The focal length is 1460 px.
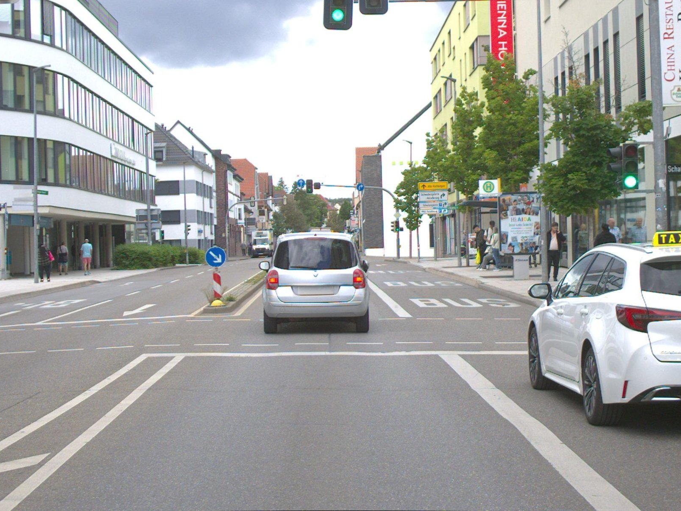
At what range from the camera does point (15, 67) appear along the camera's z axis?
243 feet

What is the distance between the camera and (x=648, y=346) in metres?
10.7

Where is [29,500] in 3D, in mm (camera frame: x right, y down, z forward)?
(-1775, 1389, 8330)

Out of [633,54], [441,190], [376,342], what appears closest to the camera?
[376,342]

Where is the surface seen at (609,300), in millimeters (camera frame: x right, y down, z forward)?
(2110, 350, 11432)

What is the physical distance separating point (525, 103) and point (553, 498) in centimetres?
3767

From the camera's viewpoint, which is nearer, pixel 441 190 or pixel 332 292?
pixel 332 292

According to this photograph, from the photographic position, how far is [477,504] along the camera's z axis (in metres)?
8.40

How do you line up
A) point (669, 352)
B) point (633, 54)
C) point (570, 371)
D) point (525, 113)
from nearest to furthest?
1. point (669, 352)
2. point (570, 371)
3. point (633, 54)
4. point (525, 113)

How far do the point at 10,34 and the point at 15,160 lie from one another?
642 cm

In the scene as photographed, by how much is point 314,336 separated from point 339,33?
227 inches

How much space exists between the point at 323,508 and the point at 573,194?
981 inches

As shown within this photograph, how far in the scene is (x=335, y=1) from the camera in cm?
2502

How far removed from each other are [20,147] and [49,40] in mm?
5757

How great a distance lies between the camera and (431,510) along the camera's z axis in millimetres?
8201

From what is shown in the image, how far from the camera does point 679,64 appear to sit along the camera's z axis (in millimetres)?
31981

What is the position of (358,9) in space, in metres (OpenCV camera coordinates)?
(0.31, -4.22, 25.15)

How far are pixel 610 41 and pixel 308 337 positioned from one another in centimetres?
2563

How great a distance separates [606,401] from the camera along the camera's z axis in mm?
11263

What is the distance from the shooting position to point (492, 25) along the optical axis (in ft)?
257

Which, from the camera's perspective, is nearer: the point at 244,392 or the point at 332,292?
the point at 244,392

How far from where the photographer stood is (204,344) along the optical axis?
68.2ft
